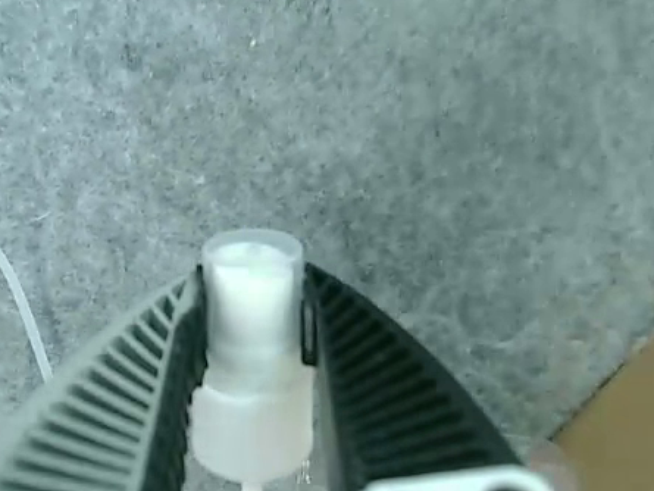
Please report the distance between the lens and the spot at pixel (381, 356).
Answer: Roughly 11 centimeters from the viewpoint.
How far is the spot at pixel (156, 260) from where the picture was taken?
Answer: Estimated at 22 centimeters.
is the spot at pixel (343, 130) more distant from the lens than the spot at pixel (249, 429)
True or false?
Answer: true
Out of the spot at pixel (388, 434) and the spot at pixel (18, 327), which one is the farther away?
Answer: The spot at pixel (18, 327) is further.
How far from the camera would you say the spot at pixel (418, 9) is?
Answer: About 21 centimeters from the camera.
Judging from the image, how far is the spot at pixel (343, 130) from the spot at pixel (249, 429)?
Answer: About 11 centimeters, straight-line.
